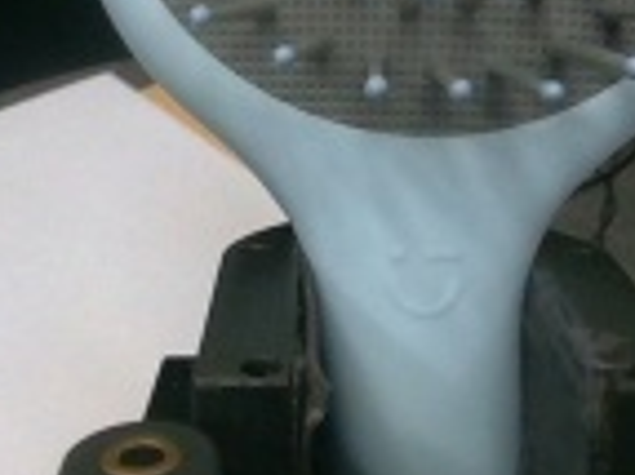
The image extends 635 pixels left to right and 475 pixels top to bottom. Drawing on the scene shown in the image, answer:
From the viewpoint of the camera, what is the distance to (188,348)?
41.7cm

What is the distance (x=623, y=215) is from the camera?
160.6cm

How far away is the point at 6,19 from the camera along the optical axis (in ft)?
4.992

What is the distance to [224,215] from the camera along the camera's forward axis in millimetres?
491

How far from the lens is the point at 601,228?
1.566 m

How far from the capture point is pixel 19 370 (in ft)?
1.312

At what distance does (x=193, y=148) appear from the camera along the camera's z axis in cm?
53.3
